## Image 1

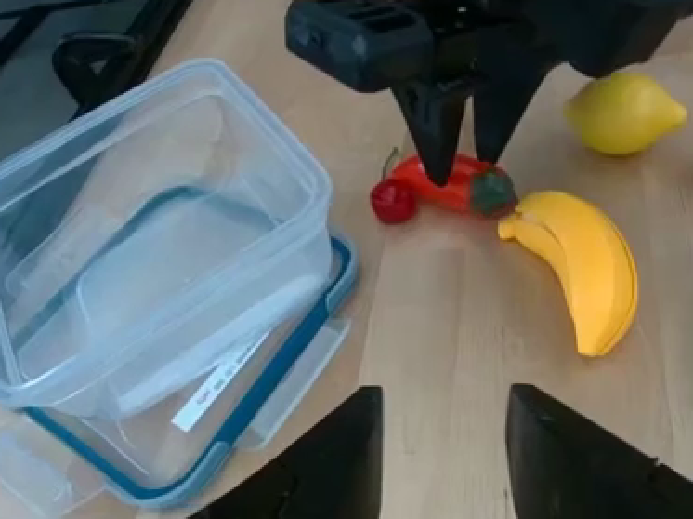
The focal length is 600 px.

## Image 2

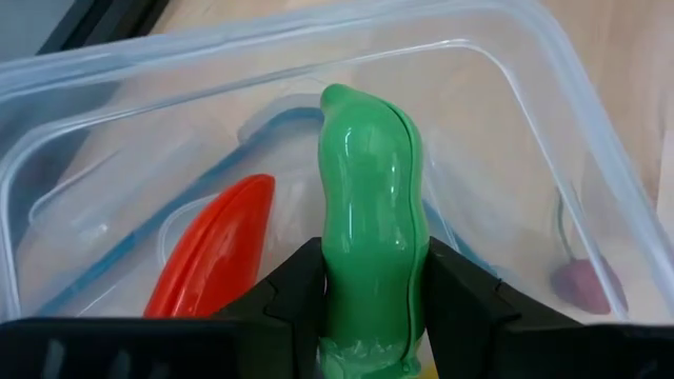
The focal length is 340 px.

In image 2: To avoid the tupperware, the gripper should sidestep left.
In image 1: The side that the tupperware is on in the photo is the left.
